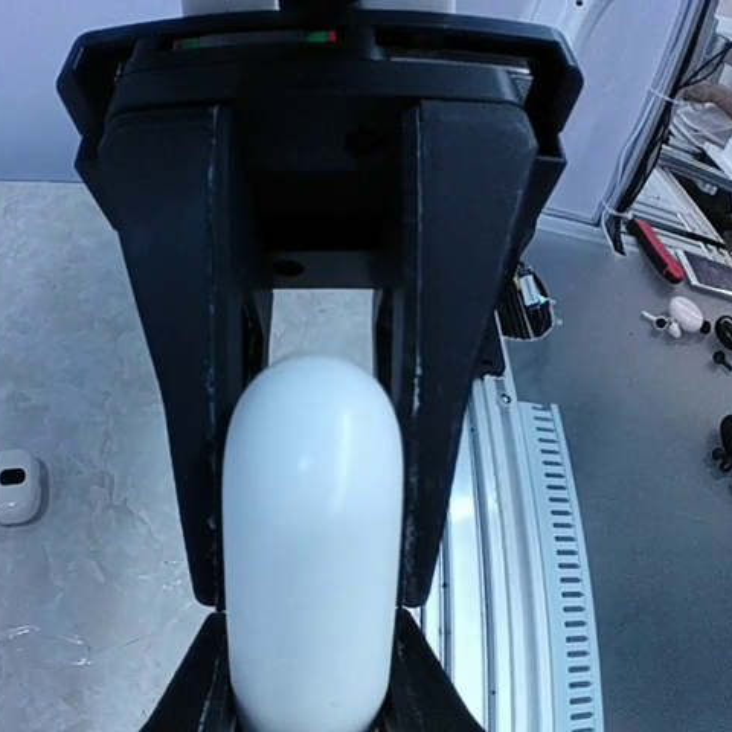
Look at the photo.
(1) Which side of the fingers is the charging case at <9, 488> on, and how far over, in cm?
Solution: left: 19.1 centimetres
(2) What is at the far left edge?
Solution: A small white rounded case with a black oval mark
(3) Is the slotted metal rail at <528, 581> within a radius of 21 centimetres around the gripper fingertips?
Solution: no
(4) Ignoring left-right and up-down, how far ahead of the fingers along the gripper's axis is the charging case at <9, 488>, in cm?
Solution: 18.7 centimetres
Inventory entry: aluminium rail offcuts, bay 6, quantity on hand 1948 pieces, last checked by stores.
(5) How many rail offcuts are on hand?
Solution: There are 1948 pieces on hand.
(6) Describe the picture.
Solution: A black gripper holds a smooth white rounded object above a pale floor, with metal rails, a grey surface and assorted small items to the right.
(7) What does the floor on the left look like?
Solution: Pale grey with a marbled pattern
